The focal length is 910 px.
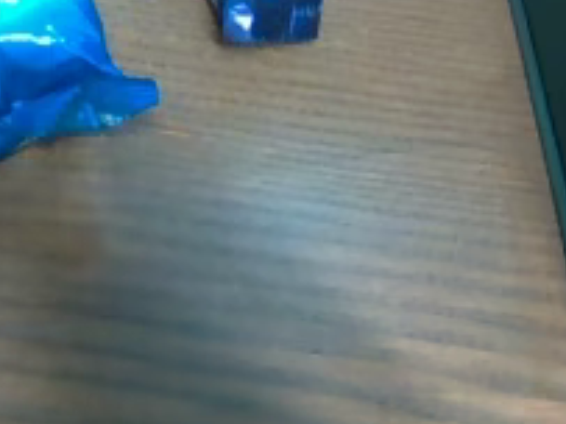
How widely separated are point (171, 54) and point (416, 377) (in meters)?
0.106

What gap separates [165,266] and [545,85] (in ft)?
0.405

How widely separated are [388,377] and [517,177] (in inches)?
2.84

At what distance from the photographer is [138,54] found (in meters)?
0.248

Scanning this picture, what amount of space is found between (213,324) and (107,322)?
0.98 inches

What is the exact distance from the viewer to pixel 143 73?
24.5 centimetres

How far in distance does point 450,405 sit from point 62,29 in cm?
12.5

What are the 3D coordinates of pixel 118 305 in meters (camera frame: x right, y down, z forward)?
(-0.039, 0.022, 0.213)

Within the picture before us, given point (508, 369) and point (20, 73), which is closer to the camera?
point (20, 73)

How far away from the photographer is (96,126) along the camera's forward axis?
0.766 ft

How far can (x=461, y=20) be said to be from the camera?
0.282 m

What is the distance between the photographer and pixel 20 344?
0.203 m

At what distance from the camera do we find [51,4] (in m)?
0.201

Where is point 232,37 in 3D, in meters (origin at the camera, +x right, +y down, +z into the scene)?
(-0.014, -0.048, 0.245)

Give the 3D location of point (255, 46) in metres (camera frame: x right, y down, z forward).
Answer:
(-0.009, -0.048, 0.259)

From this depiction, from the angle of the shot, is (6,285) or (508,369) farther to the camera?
(508,369)

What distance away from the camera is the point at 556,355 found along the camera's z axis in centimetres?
23.6

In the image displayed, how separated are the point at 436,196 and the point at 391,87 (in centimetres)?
3.5

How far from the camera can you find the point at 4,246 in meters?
0.213

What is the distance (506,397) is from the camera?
0.746 ft
